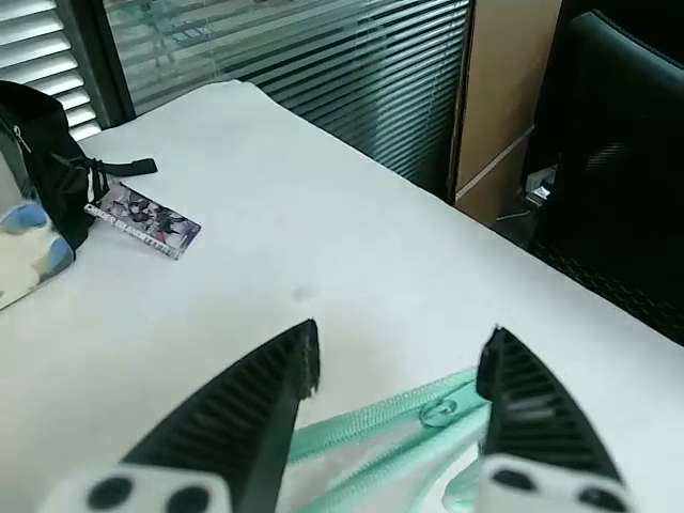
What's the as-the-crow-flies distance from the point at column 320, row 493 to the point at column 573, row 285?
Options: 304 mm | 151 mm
304 mm
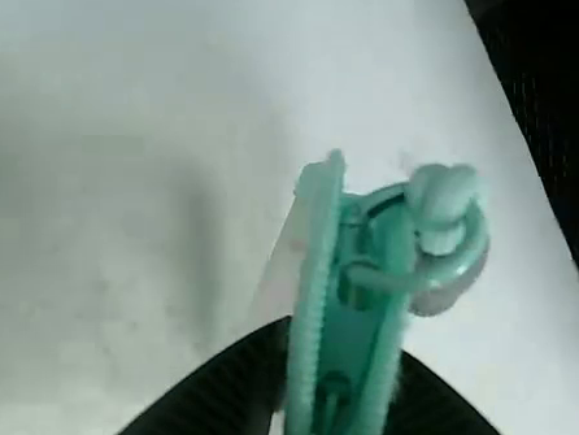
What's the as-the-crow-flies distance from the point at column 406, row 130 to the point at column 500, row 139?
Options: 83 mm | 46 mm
83 mm
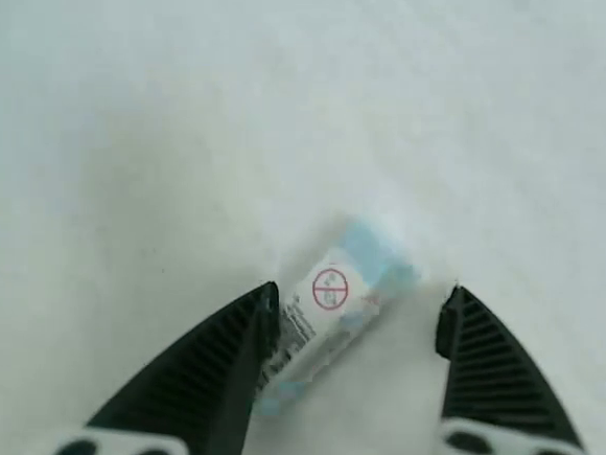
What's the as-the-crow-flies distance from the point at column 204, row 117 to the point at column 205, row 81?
11 mm
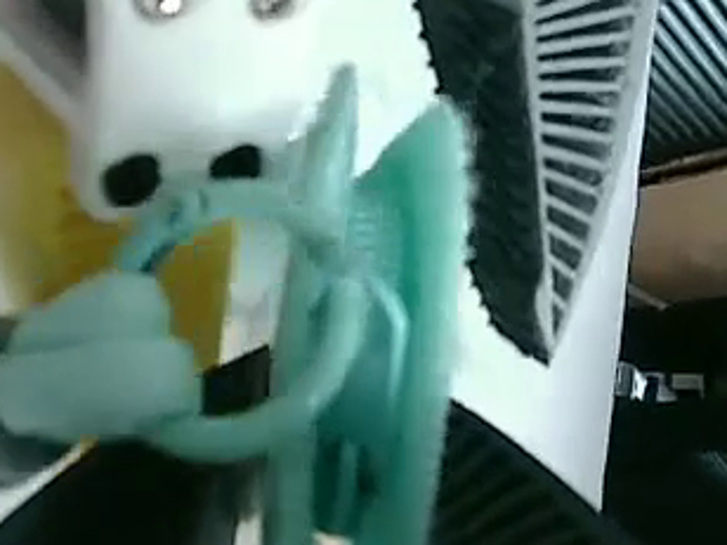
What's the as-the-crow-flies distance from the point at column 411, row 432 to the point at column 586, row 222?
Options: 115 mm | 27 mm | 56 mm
56 mm
